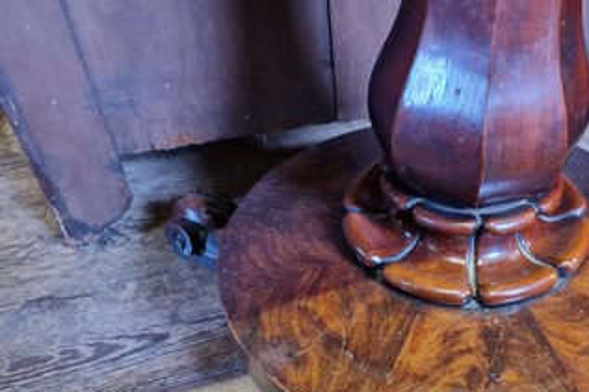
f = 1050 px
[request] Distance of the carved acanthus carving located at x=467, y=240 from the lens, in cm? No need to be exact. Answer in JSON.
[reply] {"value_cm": 99}
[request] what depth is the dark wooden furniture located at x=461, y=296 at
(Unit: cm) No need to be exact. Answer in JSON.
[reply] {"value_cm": 98}
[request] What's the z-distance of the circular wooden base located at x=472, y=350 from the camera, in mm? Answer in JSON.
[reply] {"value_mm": 952}
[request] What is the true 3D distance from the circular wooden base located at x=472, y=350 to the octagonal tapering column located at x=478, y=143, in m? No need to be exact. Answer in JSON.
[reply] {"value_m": 0.18}
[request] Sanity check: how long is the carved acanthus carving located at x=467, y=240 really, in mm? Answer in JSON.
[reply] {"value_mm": 233}
